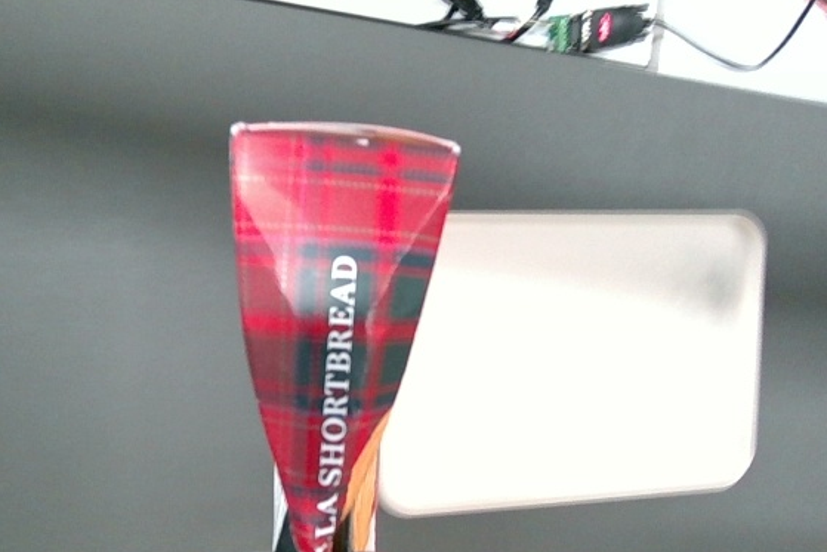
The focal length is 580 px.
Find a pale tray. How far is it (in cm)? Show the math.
Pixel: (591, 361)
Endpoints: (571, 503), (573, 213)
Apparent size = sqrt((573 - 571)**2 + (503 - 213)**2) = 290 px
True size ~ 27.2 cm
Distance = focal length * true size / apparent size = 580 * 27.2 / 290 = 54.4 cm
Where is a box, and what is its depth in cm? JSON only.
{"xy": [336, 332], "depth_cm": 9.7}
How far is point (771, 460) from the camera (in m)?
0.578
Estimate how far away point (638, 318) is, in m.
0.538
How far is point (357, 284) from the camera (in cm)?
9.6
